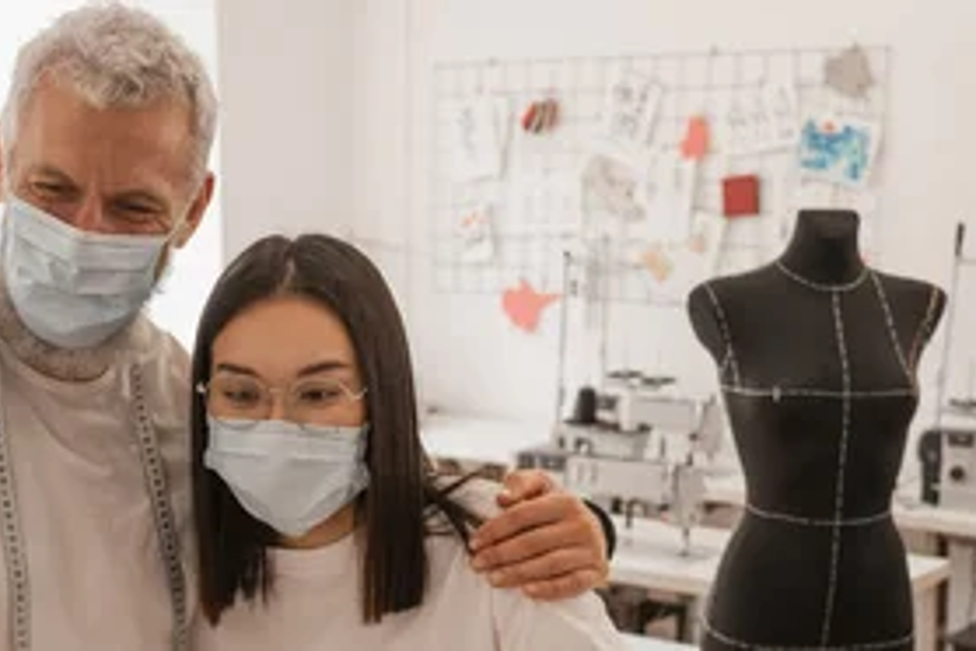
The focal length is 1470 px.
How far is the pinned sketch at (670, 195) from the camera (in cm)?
473.8
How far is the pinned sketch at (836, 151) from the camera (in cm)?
442.6
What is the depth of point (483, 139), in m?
5.16
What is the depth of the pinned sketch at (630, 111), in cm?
479.3
